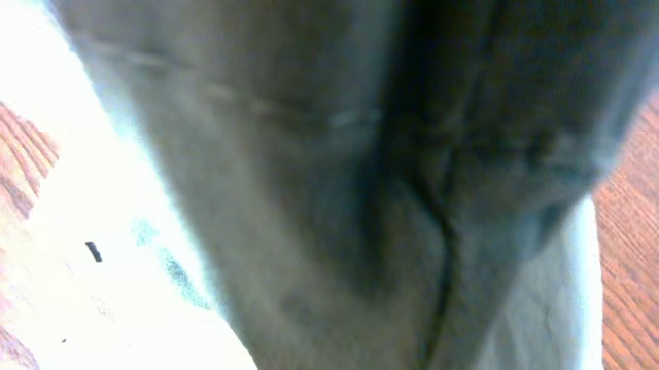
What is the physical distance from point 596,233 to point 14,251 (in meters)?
0.406

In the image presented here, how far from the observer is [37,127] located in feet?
0.741

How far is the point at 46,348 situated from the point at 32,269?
0.051 metres

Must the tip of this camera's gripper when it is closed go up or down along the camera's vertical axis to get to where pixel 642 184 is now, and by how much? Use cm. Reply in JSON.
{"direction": "up", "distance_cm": 3.5}

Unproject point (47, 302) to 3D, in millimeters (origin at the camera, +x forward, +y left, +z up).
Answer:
(211, 182, -75)

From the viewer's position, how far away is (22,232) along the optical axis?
21.6 cm

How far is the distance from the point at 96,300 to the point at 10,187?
95mm

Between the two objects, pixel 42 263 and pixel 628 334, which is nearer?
pixel 42 263

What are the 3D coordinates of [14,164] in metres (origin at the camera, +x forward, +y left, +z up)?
(0.222, 0.213, 0.014)

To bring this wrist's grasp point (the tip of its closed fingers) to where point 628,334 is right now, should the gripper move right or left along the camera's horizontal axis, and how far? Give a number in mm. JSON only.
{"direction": "right", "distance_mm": 214}

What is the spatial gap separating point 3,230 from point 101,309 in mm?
83

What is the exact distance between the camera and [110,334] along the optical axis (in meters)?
0.211

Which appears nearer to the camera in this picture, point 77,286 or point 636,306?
point 77,286

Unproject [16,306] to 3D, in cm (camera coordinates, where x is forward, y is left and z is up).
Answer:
(21.0, 19.9, -7.7)

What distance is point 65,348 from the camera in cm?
20.8

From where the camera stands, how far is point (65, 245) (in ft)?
0.711

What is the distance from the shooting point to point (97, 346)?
0.210 metres

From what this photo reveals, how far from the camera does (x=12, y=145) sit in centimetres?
22.4

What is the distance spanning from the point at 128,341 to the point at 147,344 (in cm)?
1.2

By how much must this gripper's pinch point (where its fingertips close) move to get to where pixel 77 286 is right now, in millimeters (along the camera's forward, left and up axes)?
(119, 164, -31)

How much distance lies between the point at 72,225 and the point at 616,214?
38.9 centimetres

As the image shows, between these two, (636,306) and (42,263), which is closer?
(42,263)

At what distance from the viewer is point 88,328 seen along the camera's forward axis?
21.1 centimetres

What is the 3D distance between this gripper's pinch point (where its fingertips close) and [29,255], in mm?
229

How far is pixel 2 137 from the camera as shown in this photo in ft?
0.736
